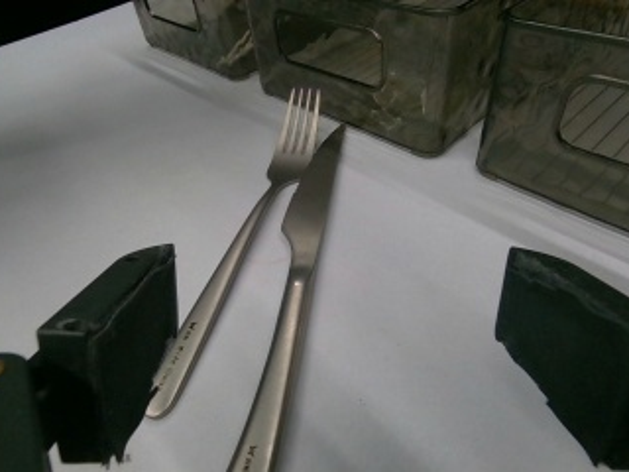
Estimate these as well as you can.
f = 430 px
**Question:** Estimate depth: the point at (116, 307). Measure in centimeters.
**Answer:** 6.7 centimeters

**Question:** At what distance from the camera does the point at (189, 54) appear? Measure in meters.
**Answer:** 0.359 meters

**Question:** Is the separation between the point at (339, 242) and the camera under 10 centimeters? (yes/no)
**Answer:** no

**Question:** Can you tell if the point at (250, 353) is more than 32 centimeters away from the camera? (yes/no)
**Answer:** no

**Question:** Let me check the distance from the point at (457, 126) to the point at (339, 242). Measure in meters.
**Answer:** 0.099 meters

